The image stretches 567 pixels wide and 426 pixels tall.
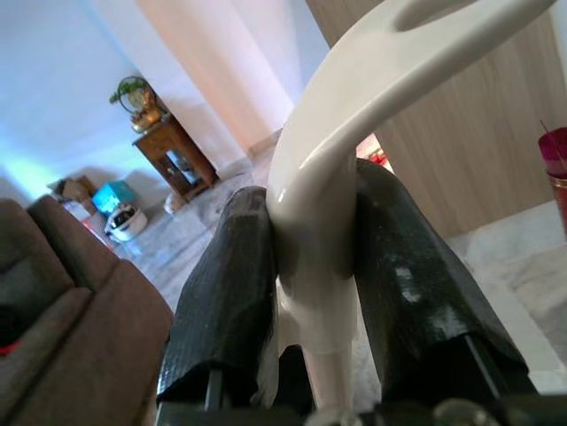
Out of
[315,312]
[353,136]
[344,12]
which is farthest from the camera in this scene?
[344,12]

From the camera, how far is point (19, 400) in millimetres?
918

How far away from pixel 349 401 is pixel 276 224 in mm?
99

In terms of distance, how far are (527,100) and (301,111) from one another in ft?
3.451

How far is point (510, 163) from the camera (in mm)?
992

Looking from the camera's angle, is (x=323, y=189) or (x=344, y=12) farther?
(x=344, y=12)

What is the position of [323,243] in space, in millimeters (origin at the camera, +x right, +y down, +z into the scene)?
(8, 8, 77)

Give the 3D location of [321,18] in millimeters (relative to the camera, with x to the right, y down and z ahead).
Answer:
(89, -450, 858)

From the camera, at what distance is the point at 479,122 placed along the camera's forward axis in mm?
931

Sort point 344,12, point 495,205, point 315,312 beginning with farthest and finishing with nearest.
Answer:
point 495,205, point 344,12, point 315,312

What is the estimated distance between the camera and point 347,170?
0.067 meters

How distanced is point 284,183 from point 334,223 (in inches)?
0.53

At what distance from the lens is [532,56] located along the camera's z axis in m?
0.845

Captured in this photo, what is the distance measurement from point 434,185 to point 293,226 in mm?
1069

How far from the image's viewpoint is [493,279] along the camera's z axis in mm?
954

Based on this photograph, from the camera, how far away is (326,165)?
64mm

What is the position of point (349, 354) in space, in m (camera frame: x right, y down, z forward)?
(0.022, 0.049, 0.118)

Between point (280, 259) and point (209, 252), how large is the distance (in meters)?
0.023

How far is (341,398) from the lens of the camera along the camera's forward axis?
0.134m

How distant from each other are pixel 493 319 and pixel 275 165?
0.165ft

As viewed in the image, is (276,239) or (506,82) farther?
(506,82)

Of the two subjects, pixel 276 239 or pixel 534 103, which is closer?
pixel 276 239

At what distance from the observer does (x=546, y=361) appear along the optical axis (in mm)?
764
